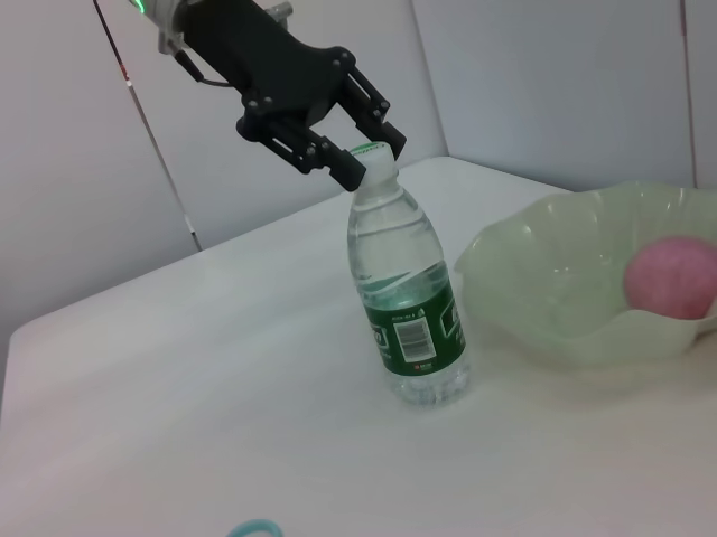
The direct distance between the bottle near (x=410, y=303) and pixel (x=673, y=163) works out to 31 centimetres.
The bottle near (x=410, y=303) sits 44 centimetres from the camera.
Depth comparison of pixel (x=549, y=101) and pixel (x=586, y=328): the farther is pixel (x=549, y=101).
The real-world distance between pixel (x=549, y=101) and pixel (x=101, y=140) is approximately 51 centimetres.
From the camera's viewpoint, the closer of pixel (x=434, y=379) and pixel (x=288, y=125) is pixel (x=288, y=125).
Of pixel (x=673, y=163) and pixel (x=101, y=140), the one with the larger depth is pixel (x=101, y=140).
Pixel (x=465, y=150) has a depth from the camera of 90 centimetres.
